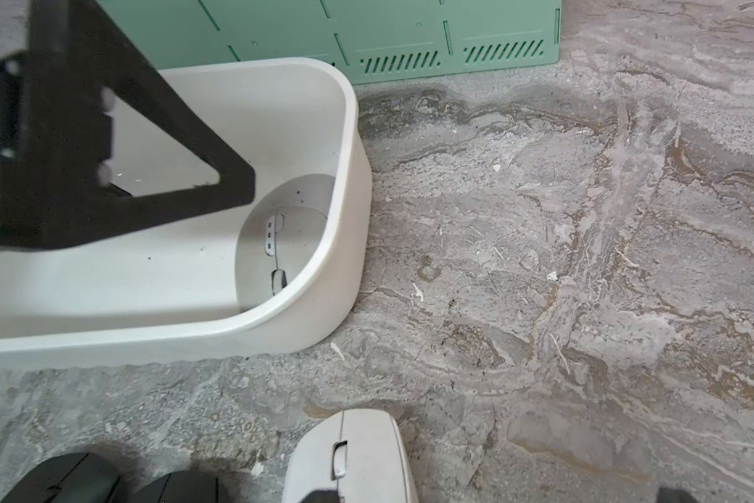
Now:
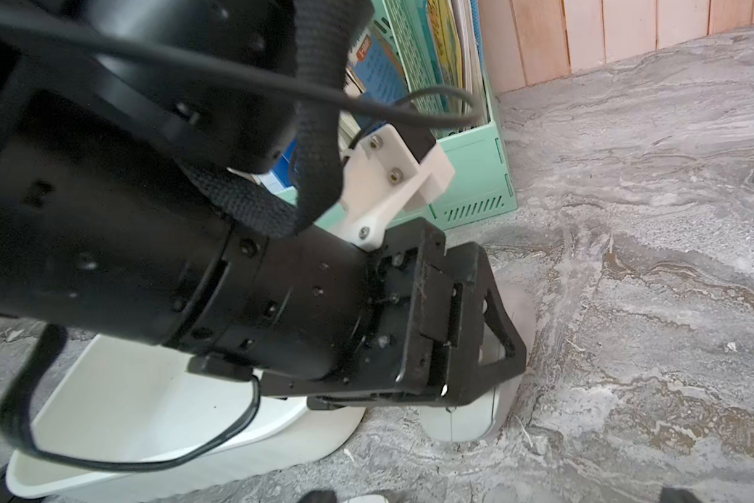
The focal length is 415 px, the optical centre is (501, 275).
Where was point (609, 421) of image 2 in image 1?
[663, 357]
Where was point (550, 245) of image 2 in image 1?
[599, 121]
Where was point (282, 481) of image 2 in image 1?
[250, 371]
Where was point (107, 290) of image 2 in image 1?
moved
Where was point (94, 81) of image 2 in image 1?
moved
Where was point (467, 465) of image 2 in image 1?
[489, 385]
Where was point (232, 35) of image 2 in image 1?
moved
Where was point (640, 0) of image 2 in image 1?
out of view
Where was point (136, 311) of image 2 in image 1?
moved
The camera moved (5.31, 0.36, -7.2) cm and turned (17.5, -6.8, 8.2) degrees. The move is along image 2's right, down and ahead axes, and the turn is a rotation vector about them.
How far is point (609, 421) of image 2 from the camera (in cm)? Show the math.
In image 1: (663, 357)
Lens distortion: small, but non-square pixels can throw off triangulation
Estimated depth ≈ 26.2 cm
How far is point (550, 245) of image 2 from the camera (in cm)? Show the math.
In image 1: (599, 121)
Lens distortion: small, but non-square pixels can throw off triangulation
Estimated depth ≈ 38.1 cm
